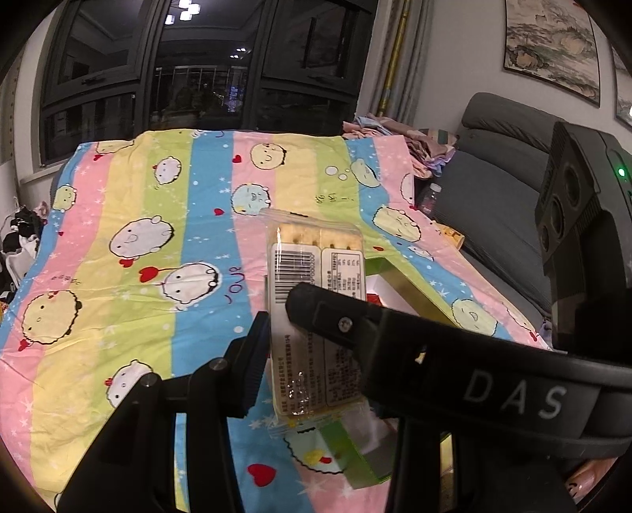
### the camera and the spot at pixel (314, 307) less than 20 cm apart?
Yes

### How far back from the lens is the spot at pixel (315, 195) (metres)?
0.658 m

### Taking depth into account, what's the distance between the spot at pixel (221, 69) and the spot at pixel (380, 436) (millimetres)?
1428 mm

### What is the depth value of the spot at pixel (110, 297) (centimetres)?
28.7 cm

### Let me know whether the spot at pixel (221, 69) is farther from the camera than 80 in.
No

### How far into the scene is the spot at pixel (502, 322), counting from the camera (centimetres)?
40.4 cm

